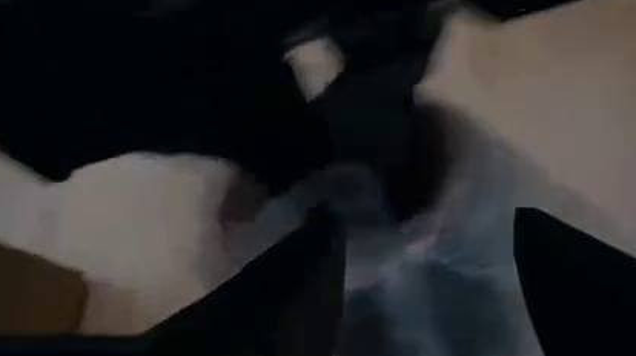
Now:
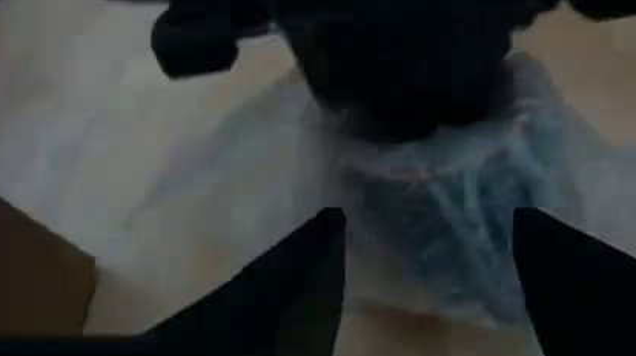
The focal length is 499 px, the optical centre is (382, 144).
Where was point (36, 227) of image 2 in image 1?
[11, 253]
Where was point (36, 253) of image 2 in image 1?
[14, 278]
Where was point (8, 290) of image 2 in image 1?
out of view
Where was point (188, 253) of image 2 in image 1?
[172, 263]
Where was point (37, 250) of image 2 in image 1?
[15, 275]
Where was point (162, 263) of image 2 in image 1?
[148, 274]
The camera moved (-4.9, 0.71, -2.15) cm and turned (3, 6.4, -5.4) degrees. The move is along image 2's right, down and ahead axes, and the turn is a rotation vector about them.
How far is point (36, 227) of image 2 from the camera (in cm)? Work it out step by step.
Same point in image 1: (11, 253)
Lens distortion: small
Corrected for the turn = (11, 253) rotated by (-3, -6.4, 5.4) degrees = (-100, 251)
Disparity in x = -100 - 36 = -136 px
Pixels from centre = -100 - 382 = -482 px
Depth = (focal length × move right - pixels from centre × move ahead) / disparity = (499 × (-4.9) - (-482) × (-2.15)) / (-136) = (-2445.1 - 1036.3) / (-136) = -3481.4 / (-136) = 25.6 cm
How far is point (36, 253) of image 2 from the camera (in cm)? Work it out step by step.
Same point in image 1: (14, 278)
Lens distortion: small
Corrected for the turn = (14, 278) rotated by (-3, -6.4, 5.4) degrees = (-101, 279)
Disparity in x = -101 - 36 = -137 px
Pixels from centre = -101 - 382 = -483 px
Depth = (focal length × move right - pixels from centre × move ahead) / disparity = (499 × (-4.9) - (-483) × (-2.15)) / (-137) = (-2445.1 - 1038.45) / (-137) = -3483.55 / (-137) = 25.4 cm
